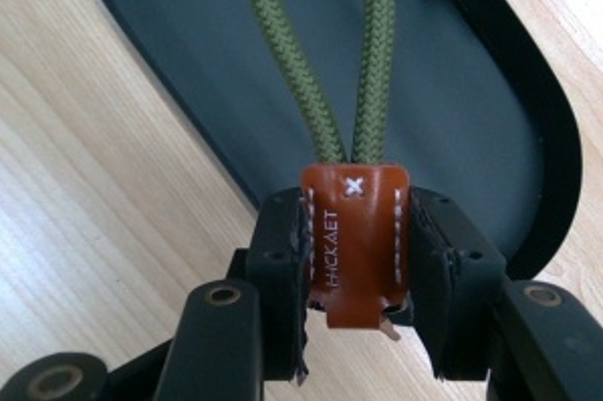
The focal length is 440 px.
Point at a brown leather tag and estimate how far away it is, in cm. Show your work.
Pixel: (355, 194)
Edge pixels: (354, 164), (354, 327)
Size in pixels = 327 − 164 = 163 px
Actual size ≈ 3.7 cm
Distance = focal length × actual size ÷ size in pixels = 440 × 3.7 ÷ 163 = 10.0 cm
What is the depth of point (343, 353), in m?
0.234
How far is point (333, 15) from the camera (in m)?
0.231
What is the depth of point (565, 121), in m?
0.215
